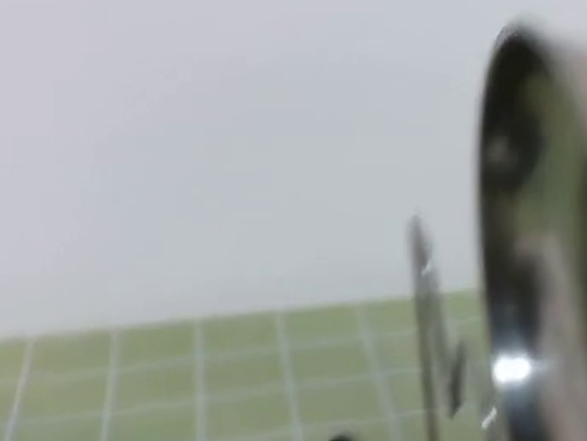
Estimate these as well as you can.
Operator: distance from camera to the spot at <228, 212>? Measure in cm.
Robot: Roughly 60.8 cm from the viewpoint.
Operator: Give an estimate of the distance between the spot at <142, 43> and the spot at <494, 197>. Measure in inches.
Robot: About 8.4 in apart.
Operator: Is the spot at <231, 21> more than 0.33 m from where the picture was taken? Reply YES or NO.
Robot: YES.
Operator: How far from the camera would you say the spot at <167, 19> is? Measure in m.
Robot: 0.549 m.
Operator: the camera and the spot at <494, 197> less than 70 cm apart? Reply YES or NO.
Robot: YES.
